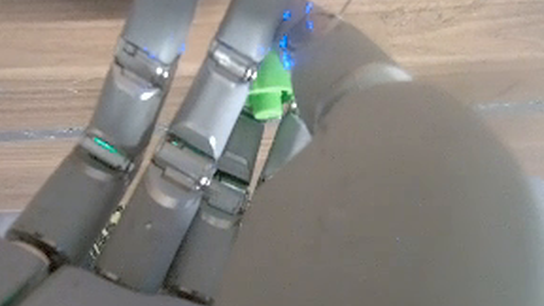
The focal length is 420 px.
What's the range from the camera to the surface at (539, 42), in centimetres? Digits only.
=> 24.9
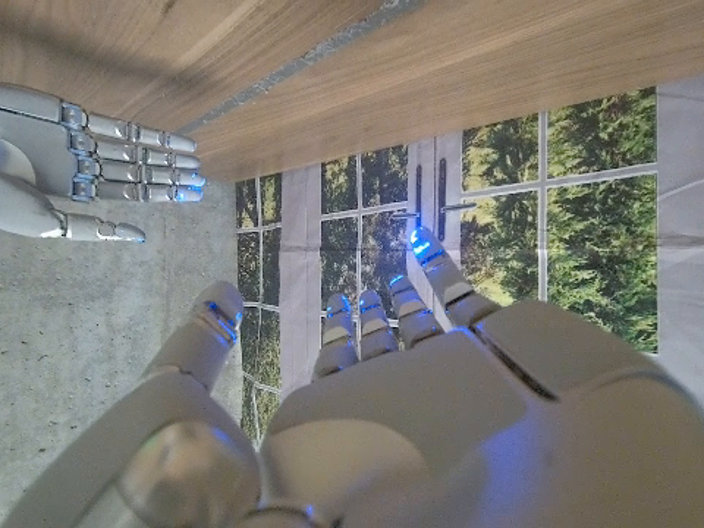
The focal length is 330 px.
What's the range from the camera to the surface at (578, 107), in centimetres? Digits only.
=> 40.7
